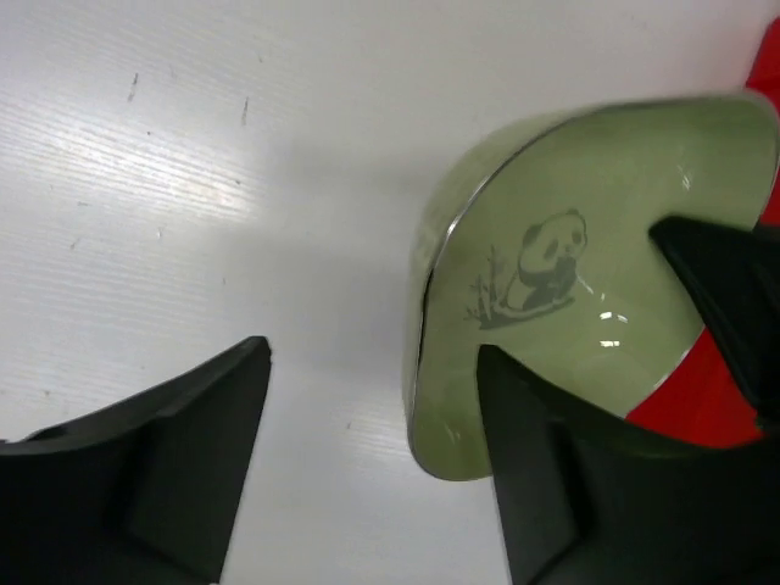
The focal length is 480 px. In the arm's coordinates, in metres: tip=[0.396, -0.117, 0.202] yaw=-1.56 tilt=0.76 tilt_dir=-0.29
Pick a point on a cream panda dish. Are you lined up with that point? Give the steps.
Cream panda dish: pixel (538, 265)
Spot straight below the gripper: (309, 277)
Offset right in the image ~ 0.071 m
Offset up in the image ~ 0.023 m
Image right, in the arm's axes = (cos(yaw), sin(yaw)) = (cos(-1.56), sin(-1.56)) = (0.011, -1.000)
Image up, in the arm's axes = (-sin(yaw), cos(yaw)) = (1.000, 0.011)
Move = offset right * image right + offset up * image up = 0.071 * (0.011, -1.000) + 0.023 * (1.000, 0.011) = (0.024, -0.071) m
New position = tip + move = (0.396, -0.117) + (0.024, -0.071) = (0.420, -0.188) m
Distance to move = sqrt(0.024**2 + (-0.071)**2) = 0.075 m
Lined up (within 0.02 m)? 0.075 >= 0.02, so no
